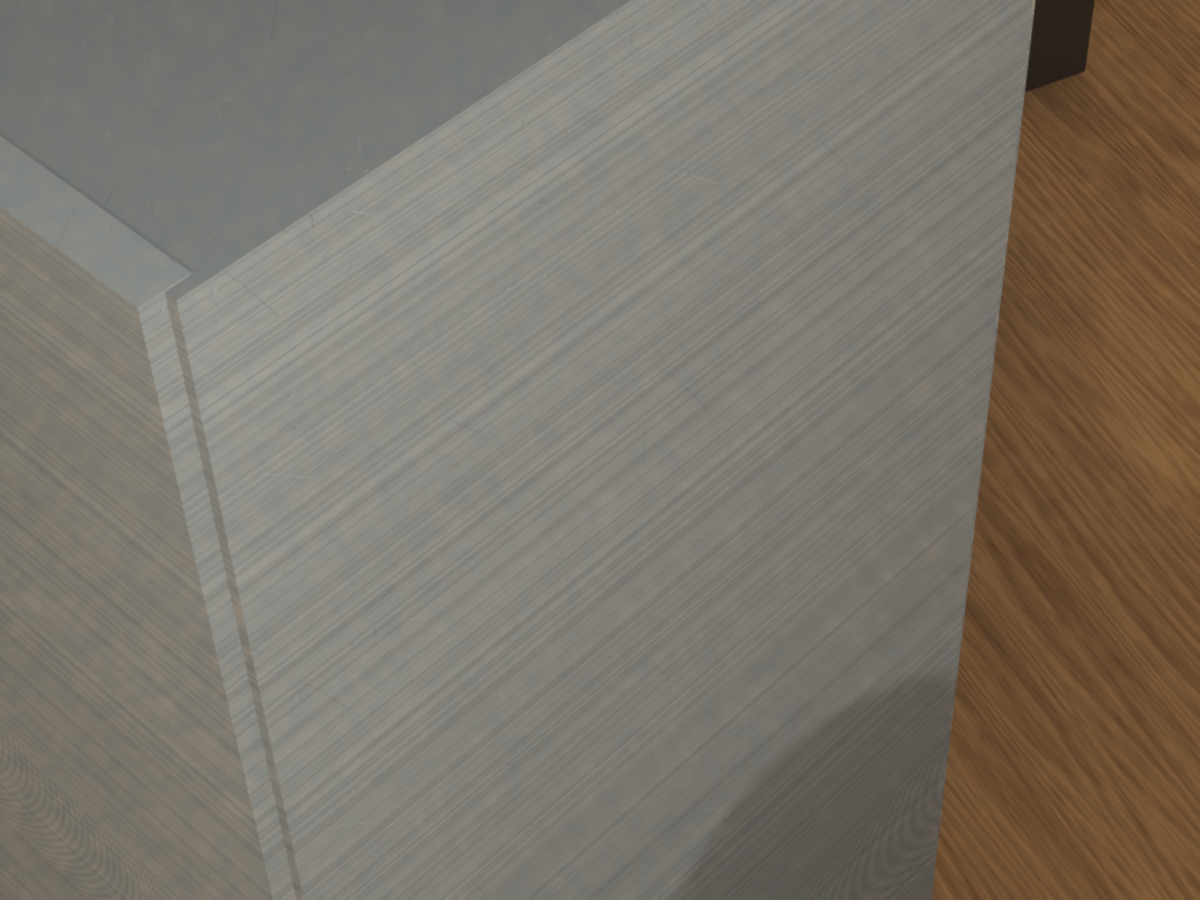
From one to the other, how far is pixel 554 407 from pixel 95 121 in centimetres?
13.8

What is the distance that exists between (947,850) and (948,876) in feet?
0.077

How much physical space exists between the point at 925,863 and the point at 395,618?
0.430m

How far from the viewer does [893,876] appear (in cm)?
95.7

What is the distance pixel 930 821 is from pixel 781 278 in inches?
14.18

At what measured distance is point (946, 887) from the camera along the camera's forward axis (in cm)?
191.8

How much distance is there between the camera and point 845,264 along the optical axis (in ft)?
2.228

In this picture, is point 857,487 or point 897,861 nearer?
point 857,487

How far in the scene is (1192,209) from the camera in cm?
243.1

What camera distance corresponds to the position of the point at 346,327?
1.738 ft

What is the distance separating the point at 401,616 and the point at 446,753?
6.4 cm

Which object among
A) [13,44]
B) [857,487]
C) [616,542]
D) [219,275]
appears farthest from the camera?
[857,487]

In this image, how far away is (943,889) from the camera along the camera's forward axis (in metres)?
1.917

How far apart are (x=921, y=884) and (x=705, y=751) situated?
245 mm

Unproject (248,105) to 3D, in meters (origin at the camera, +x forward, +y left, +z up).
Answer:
(0.525, 0.073, 0.072)

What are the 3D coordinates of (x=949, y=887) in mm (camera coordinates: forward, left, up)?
(1918, -265, -332)

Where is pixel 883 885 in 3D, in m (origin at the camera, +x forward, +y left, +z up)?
(0.953, -0.107, -0.164)

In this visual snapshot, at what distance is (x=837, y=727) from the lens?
841 millimetres

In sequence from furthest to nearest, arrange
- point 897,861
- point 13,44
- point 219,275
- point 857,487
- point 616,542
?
point 897,861
point 857,487
point 616,542
point 13,44
point 219,275

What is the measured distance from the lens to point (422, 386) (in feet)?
1.841

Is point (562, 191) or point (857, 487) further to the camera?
point (857, 487)

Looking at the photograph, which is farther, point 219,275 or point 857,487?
point 857,487

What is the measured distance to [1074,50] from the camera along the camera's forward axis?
2.544 m
